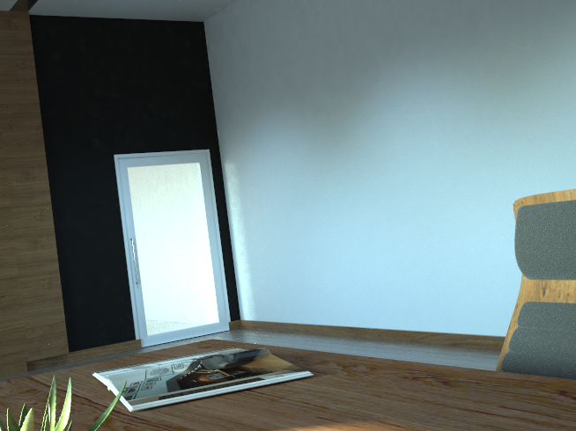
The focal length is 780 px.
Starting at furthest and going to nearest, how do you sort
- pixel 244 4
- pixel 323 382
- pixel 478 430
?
pixel 244 4, pixel 323 382, pixel 478 430

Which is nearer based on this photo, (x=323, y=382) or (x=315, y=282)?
(x=323, y=382)

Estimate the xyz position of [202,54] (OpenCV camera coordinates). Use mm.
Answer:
(-1031, -1939, 9323)

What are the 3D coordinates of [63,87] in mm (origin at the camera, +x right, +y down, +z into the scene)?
(-2423, -1385, 8351)

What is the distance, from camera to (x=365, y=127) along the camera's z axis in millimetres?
7068

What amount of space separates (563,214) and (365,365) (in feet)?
1.92

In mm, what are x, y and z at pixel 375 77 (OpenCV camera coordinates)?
(770, -1214, 6895)

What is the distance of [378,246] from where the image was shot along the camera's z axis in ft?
23.2

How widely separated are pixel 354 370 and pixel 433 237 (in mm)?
4946

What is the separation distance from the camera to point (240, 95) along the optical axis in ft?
28.9

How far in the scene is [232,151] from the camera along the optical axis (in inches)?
358

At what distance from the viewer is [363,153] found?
23.4 feet

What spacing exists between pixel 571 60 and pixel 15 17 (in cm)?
557

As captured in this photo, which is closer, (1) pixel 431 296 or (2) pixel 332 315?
(1) pixel 431 296

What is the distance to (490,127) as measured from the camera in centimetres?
588

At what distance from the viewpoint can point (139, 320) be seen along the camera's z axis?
28.2 ft

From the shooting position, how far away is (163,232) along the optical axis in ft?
29.1

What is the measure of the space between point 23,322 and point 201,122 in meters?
3.08

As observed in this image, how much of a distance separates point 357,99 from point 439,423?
6.13 meters

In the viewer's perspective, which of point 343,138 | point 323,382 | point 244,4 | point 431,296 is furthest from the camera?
point 244,4

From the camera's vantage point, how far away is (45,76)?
8.25 m

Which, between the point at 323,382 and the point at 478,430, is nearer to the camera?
the point at 478,430

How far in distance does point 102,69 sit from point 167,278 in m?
2.45
